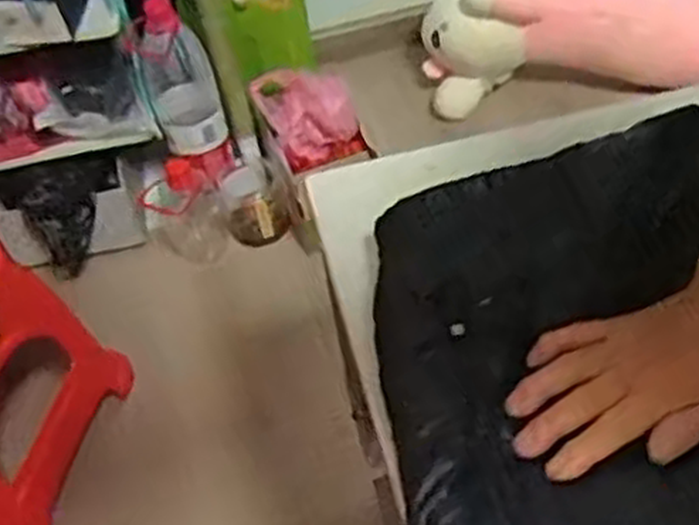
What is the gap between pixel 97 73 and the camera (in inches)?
45.53

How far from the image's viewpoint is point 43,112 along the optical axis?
116.4 centimetres

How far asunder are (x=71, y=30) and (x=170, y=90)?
165 mm

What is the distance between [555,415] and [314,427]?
2.163 ft

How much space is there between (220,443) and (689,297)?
723 mm

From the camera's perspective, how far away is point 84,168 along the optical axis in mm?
1233

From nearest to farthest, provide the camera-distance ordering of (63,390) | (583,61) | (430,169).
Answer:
(430,169) < (63,390) < (583,61)

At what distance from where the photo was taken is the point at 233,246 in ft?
4.23

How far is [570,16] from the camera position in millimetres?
1376

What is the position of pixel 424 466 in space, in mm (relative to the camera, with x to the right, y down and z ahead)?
(44, 119, 508)

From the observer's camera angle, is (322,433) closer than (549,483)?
No

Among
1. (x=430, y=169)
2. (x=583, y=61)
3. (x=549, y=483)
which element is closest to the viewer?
(x=549, y=483)

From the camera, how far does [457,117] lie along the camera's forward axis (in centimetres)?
148.4

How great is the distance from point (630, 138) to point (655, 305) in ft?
0.41

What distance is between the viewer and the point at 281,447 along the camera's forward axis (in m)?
1.12

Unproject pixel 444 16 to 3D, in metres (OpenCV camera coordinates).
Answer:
(0.149, -0.377, 1.391)

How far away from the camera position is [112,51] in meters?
1.14

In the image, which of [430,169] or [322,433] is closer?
[430,169]

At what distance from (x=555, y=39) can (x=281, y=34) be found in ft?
1.40

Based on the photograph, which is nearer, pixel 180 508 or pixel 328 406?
pixel 180 508

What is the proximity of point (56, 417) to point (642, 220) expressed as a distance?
724 mm

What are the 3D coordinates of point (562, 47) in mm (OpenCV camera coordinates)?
(339, -340, 1414)

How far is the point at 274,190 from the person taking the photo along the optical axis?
1.30 meters
